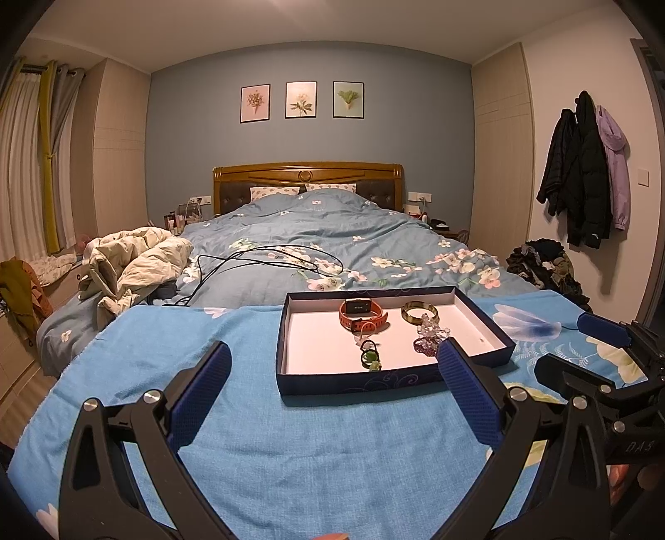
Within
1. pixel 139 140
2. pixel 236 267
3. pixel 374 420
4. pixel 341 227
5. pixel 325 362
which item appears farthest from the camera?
pixel 139 140

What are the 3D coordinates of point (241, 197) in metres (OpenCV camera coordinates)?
(-0.865, -0.670, 2.217)

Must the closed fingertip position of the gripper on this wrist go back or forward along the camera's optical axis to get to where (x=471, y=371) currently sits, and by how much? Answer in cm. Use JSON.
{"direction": "back", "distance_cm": 4.9}

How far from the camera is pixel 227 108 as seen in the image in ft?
6.601

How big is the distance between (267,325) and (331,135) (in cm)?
225.4

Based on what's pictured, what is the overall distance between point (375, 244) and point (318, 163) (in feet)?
4.508

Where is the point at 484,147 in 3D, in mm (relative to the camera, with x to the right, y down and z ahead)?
(1527, -1231, 2059)

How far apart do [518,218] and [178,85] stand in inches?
141.83

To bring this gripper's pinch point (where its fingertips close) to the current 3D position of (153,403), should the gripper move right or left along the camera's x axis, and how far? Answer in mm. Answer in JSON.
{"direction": "left", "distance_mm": 57}

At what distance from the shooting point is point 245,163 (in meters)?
2.228

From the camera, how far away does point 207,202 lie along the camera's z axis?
2323 mm

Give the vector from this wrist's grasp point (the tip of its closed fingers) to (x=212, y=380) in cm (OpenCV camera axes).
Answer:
(-4.9, 1.1, -4.2)

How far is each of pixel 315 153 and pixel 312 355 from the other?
2.275m

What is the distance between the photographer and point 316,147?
2.221 m

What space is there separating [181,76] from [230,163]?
1.304 meters

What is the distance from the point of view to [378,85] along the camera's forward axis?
6.589 ft

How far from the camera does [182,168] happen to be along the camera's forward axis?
2.185 meters

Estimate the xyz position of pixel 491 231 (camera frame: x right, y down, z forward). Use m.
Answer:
(1.537, -0.363, 2.136)

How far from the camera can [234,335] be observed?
1.110 ft

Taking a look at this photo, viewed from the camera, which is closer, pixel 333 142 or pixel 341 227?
pixel 341 227

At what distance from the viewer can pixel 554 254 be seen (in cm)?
123.1

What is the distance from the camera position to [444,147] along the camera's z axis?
2.239m

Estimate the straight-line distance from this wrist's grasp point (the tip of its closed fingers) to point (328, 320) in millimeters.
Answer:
261

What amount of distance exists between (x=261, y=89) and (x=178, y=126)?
0.972m

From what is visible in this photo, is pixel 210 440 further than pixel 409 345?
No

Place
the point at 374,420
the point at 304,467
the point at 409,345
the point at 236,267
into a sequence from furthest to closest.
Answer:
1. the point at 236,267
2. the point at 409,345
3. the point at 374,420
4. the point at 304,467

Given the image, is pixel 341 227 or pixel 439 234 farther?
pixel 439 234
